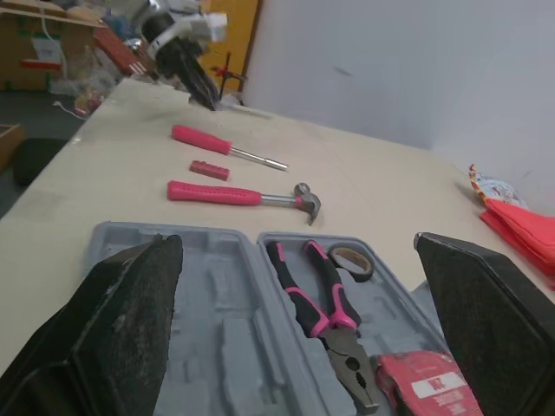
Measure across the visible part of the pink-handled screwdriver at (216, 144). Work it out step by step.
Real size ≈ 17.0 cm
Edge pixels: (171, 130), (288, 167)
Size in pixels = √((288 - 171)² + (167 - 130)²) = 123 px
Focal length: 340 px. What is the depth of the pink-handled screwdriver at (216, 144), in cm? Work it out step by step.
Distance from the camera = focal length · real size / size in pixels = 340 · 17.0 / 123 = 47.0 cm
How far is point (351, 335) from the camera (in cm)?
22.4
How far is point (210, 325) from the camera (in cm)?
20.6
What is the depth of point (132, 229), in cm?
24.9
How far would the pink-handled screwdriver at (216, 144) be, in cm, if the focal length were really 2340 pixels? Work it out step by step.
Distance from the camera = focal length · real size / size in pixels = 2340 · 17.0 / 123 = 323.4 cm
